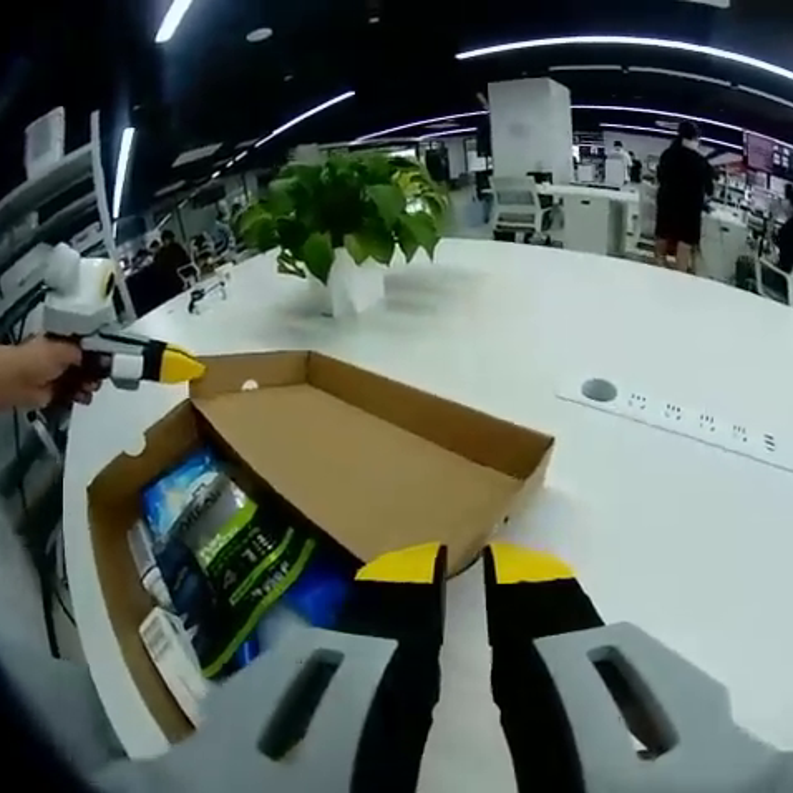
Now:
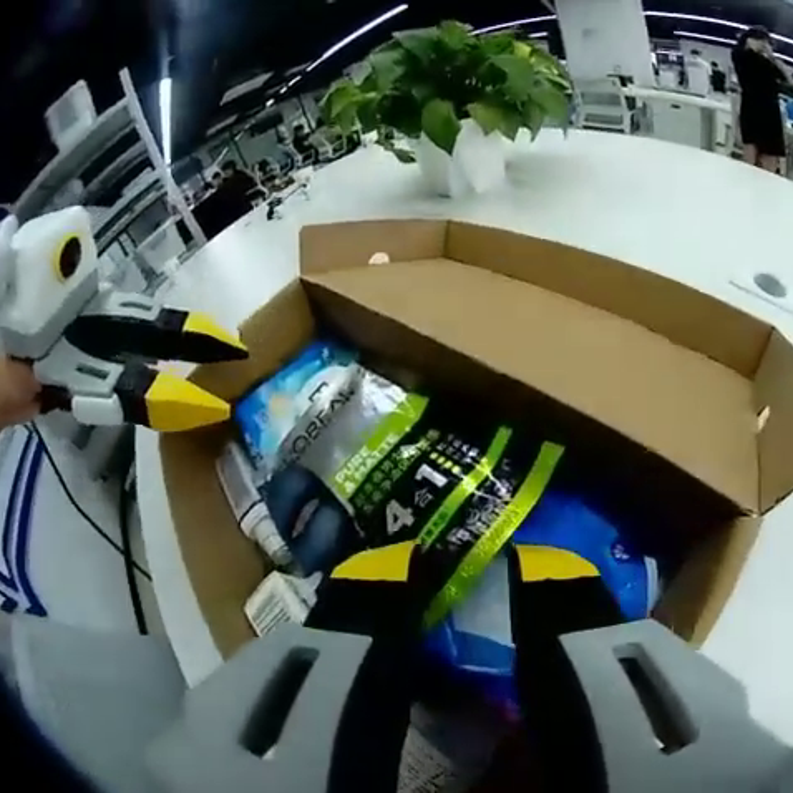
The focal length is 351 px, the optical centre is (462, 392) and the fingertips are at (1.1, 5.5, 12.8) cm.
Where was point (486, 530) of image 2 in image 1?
[270, 590]
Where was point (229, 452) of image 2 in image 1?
[137, 528]
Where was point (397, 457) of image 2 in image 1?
[235, 542]
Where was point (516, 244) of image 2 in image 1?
[356, 377]
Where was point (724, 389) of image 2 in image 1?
[481, 499]
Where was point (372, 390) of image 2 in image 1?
[233, 493]
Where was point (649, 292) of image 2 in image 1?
[448, 419]
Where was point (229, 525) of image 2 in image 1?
[134, 579]
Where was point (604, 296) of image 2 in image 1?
[415, 422]
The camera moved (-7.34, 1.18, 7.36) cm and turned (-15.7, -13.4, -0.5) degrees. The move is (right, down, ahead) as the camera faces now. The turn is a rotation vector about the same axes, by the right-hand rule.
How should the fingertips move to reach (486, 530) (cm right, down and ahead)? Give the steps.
Same point in image 1: (270, 590)
Lens distortion: too large to triangulate
Estimated depth ≈ 11.8 cm
Right of the camera ≈ 0.8 cm
Down from the camera ≈ 4.9 cm
Offset = (right, down, depth) - fingertips = (0.8, 4.9, 11.8) - (1.1, 5.5, 12.8) = (-0.3, -0.6, -1.0) cm
Would closing now pinch that exact spot? yes
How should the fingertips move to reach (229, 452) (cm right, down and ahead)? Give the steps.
Same point in image 1: (137, 528)
Lens distortion: too large to triangulate
Estimated depth ≈ 22.0 cm
Right of the camera ≈ -17.6 cm
Down from the camera ≈ 4.5 cm
Offset = (right, down, depth) - fingertips = (-17.6, 4.5, 22.0) - (1.1, 5.5, 12.8) = (-18.7, -1.0, 9.2) cm
Would closing now pinch that exact spot? no
